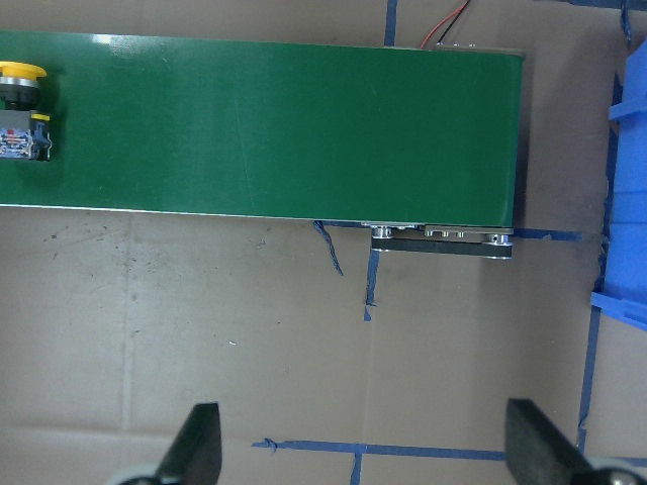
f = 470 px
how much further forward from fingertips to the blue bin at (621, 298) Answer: roughly 29.1 cm
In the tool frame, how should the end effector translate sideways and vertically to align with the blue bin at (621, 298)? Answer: right: 27.2 cm, then down: 2.9 cm
